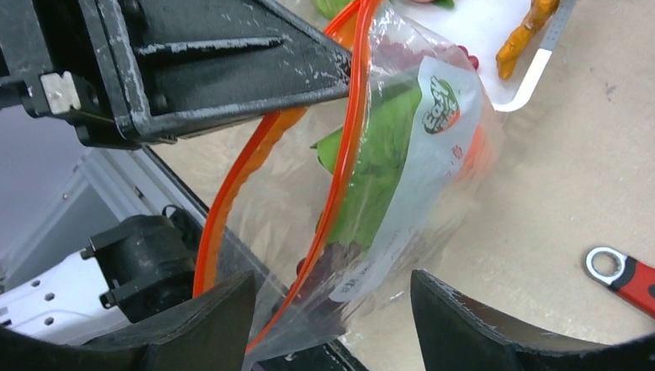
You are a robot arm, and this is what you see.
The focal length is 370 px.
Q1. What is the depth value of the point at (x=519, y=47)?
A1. 35.0 centimetres

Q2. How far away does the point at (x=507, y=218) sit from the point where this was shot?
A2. 35.9 centimetres

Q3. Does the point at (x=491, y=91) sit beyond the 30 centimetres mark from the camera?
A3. Yes

